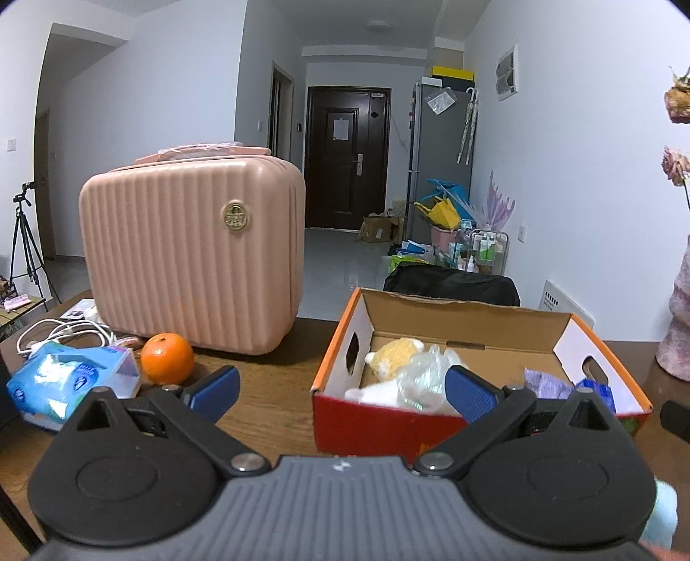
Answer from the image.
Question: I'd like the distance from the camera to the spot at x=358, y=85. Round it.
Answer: 394 centimeters

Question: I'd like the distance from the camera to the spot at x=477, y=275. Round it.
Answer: 111 centimeters

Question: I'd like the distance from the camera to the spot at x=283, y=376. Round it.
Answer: 37 centimeters

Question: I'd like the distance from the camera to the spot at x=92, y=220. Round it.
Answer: 33 centimeters

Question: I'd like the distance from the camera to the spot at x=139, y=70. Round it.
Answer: 208 centimeters

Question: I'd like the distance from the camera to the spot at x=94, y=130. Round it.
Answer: 231 centimeters

